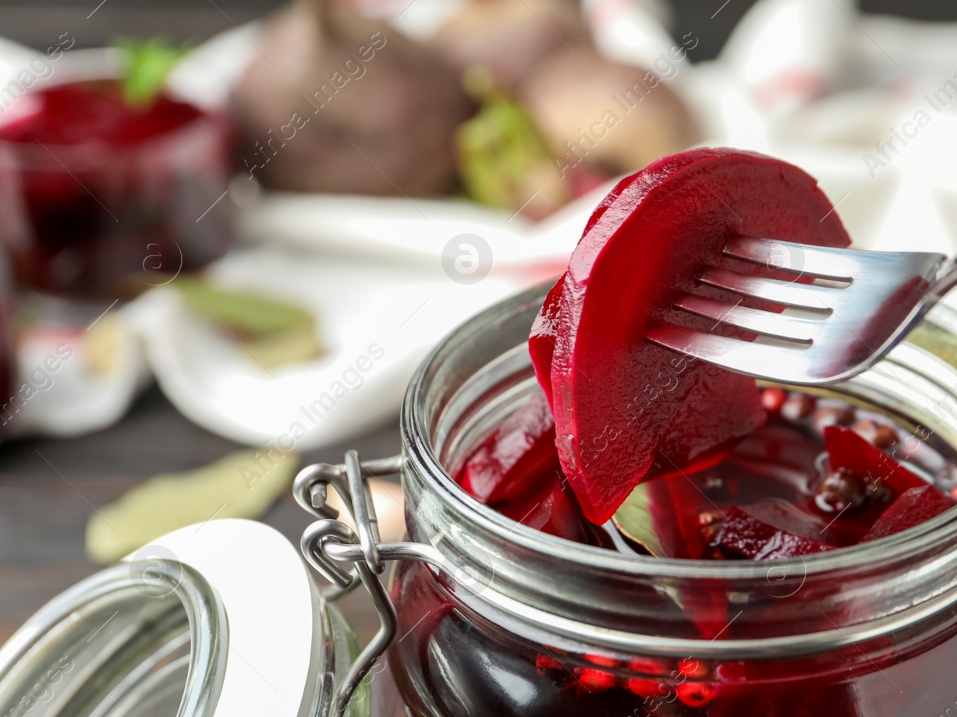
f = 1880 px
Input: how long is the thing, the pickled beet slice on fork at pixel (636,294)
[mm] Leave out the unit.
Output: 55
